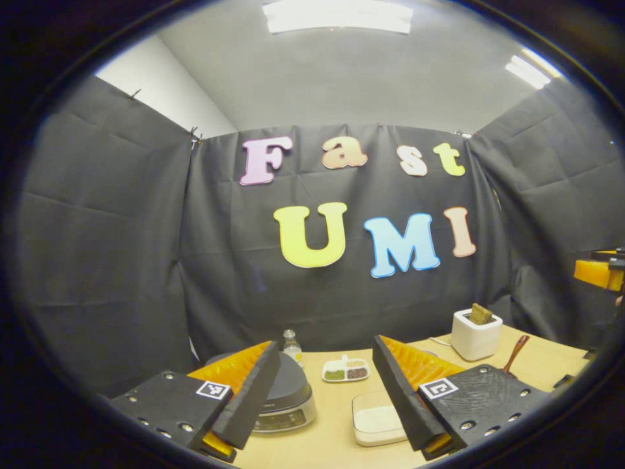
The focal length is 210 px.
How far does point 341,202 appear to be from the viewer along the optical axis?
1.032 meters

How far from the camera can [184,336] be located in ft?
2.598

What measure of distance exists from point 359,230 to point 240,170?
77.4cm

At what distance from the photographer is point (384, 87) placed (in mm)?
1993

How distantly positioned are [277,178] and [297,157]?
0.628 ft

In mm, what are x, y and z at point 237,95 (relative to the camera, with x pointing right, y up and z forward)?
(-1288, 2598, 2550)

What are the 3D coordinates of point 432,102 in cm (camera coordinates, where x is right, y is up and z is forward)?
(162.4, 211.7, 197.6)

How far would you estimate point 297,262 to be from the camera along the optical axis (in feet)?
3.125

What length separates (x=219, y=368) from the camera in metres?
0.097

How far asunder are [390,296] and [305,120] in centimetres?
332.5

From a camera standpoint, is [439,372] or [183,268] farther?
[183,268]

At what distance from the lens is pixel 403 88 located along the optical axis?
1.911 m

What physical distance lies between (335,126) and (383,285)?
114.2 cm

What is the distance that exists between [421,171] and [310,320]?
112.2 cm

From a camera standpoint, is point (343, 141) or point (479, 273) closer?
point (479, 273)

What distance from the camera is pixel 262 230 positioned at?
1.008 meters

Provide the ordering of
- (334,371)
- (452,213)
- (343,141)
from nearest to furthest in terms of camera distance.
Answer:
(334,371) < (452,213) < (343,141)

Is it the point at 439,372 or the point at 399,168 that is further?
the point at 399,168

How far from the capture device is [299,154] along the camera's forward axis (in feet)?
3.731

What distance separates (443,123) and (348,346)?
11.448 feet

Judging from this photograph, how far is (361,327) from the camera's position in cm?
89.5

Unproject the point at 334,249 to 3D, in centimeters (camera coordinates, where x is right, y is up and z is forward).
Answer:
(10.2, -8.1, 96.5)

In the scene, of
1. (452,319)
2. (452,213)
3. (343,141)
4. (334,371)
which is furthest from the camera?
(343,141)
